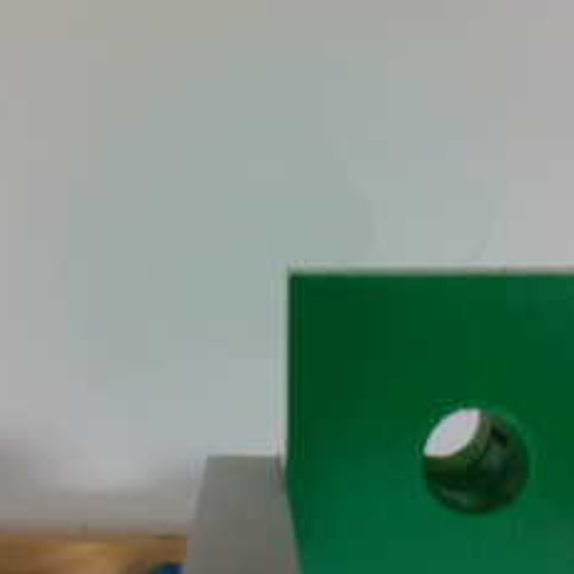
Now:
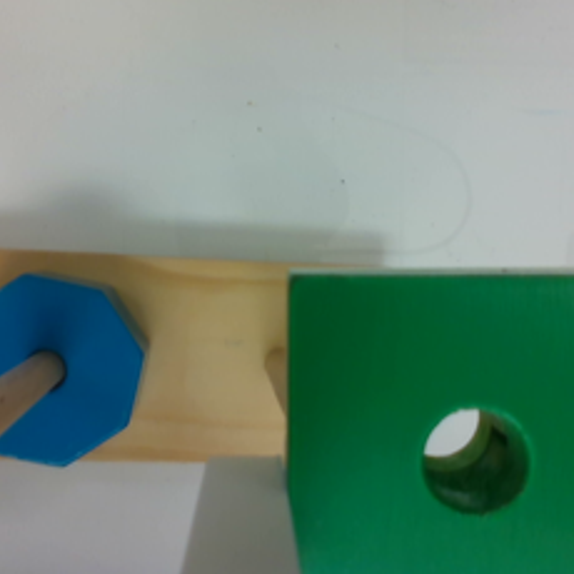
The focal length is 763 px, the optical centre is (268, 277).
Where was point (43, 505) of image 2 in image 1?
out of view
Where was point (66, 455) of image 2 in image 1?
out of view
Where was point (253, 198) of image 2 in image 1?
hidden
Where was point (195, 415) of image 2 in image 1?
out of view
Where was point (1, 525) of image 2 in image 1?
out of view
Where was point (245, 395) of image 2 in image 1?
out of view
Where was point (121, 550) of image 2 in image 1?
out of view
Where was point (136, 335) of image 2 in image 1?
out of view
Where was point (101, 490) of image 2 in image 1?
out of view
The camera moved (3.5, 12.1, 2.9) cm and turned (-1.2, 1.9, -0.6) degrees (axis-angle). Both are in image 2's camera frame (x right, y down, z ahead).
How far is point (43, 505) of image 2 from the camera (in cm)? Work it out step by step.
Match in image 1: out of view, so can't triangulate
Depth ≈ 33.7 cm
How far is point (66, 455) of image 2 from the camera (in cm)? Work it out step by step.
Match in image 1: out of view, so can't triangulate
Depth ≈ 29.0 cm
